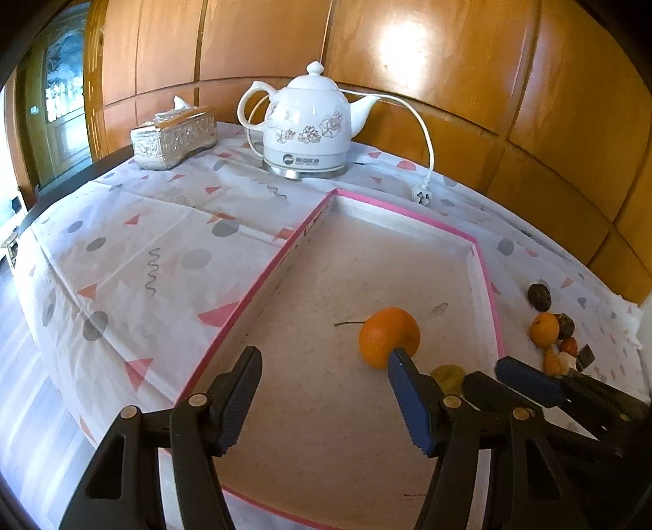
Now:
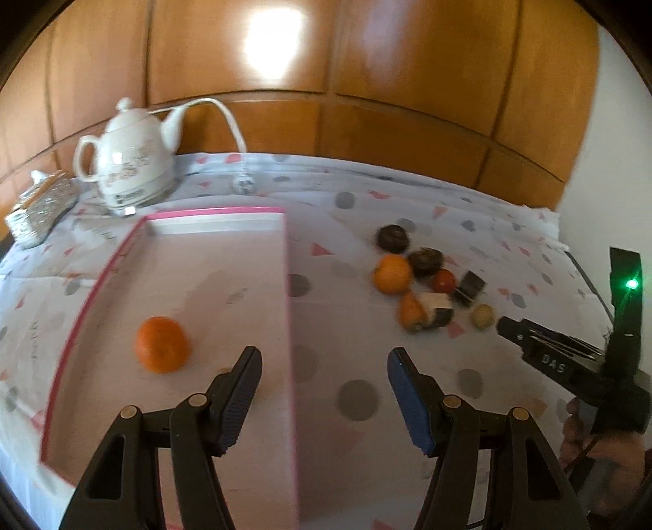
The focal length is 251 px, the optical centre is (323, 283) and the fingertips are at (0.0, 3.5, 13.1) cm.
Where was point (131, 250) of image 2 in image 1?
[318, 218]
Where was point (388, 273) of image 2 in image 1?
[546, 328]
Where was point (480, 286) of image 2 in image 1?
[592, 360]
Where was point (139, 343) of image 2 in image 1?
[371, 328]
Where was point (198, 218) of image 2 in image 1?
[392, 214]
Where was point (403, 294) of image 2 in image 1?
[546, 348]
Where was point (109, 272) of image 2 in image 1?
[301, 234]
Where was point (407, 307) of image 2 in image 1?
[549, 360]
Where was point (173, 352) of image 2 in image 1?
[403, 348]
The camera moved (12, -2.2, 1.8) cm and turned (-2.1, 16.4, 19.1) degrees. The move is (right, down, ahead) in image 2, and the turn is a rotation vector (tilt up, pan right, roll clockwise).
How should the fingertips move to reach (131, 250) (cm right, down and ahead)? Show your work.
Same point in image 1: (318, 218)
Lens distortion: too large to triangulate
Depth by eye ≈ 22.2 cm
Right of the camera ≈ -22.0 cm
Down from the camera ≈ -3.8 cm
Offset = (right, down, depth) − fingertips = (-22.0, -3.8, 22.2) − (0.0, 3.5, 13.1) = (-22.0, -7.3, 9.1) cm
Would the fingertips close on that exact spot? no
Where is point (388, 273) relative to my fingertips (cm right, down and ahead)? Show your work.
Same point in image 1: (546, 328)
Lens distortion: too large to triangulate
Depth by eye ≈ 23.2 cm
Right of the camera = (x − centre x) × depth ÷ focal length = (388 − 323) × 23.2 ÷ 251 = 6.0 cm
Down from the camera = (y − centre y) × depth ÷ focal length = (273 − 283) × 23.2 ÷ 251 = -0.9 cm
Offset = (right, down, depth) − fingertips = (6.0, -0.9, 23.2) − (0.0, 3.5, 13.1) = (6.0, -4.4, 10.1) cm
Would the fingertips close on that exact spot? no
